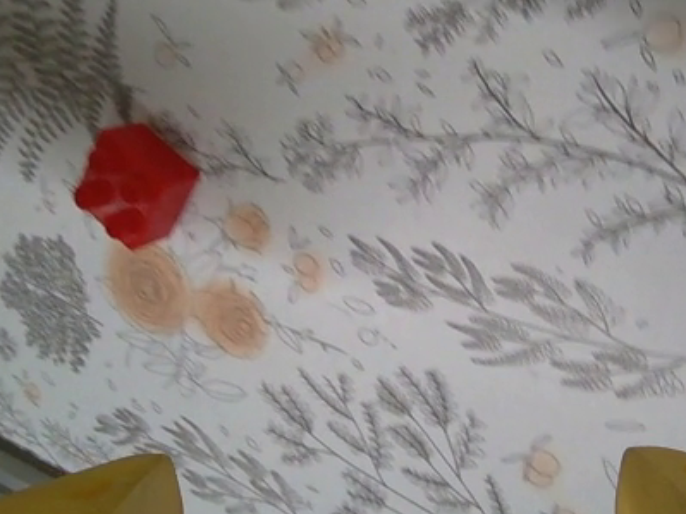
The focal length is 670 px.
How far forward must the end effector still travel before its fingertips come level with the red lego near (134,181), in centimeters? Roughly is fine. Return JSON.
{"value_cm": 14}

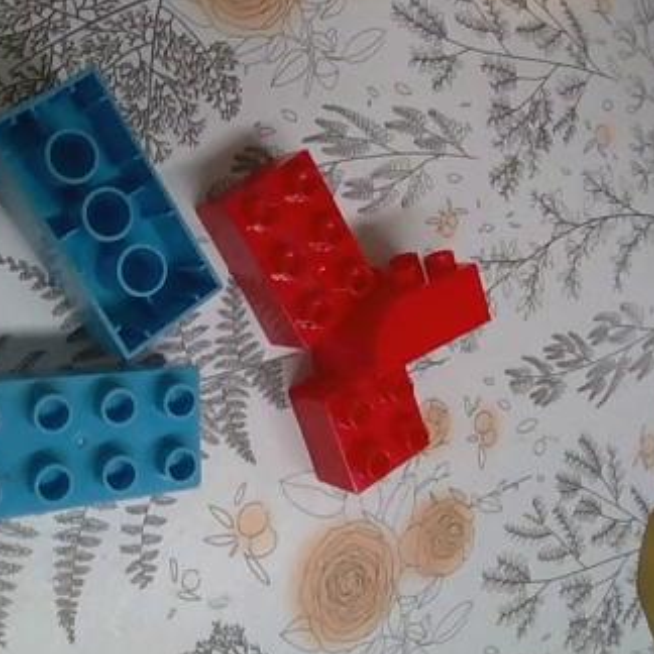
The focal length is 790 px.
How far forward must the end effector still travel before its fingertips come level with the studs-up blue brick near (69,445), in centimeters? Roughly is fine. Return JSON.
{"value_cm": 8}

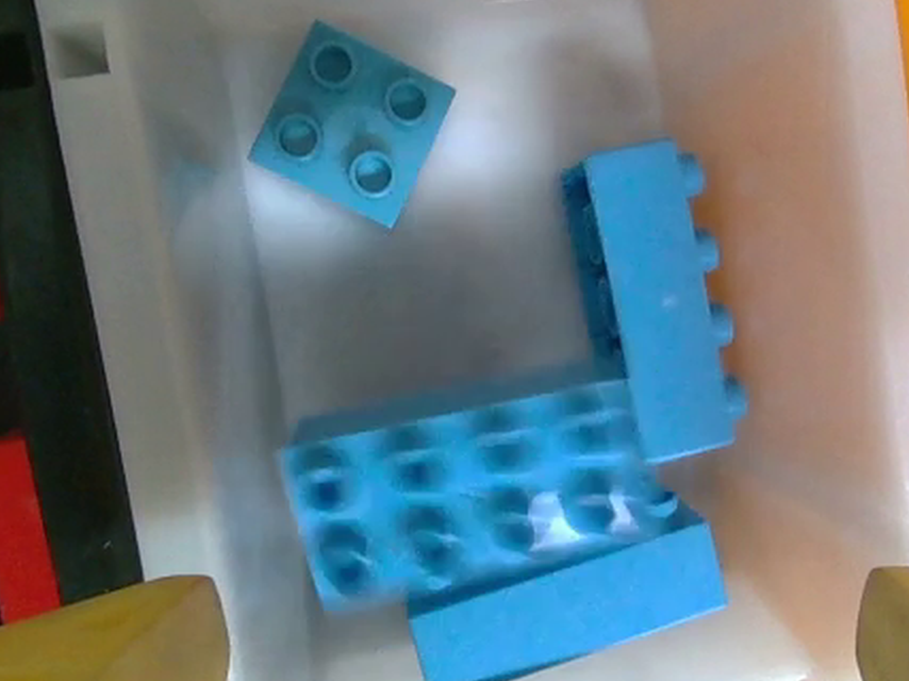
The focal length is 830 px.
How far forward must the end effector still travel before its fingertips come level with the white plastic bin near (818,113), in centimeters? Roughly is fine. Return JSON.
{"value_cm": 7}

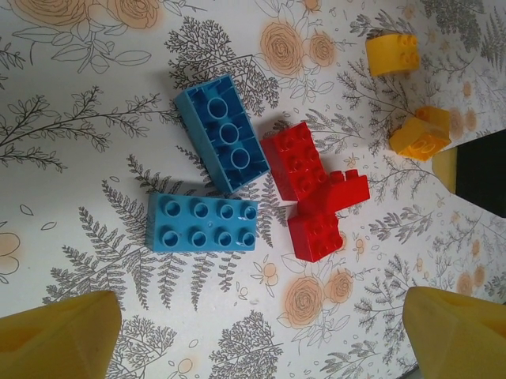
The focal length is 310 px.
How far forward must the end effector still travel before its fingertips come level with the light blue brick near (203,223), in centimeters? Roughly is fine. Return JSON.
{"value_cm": 8}

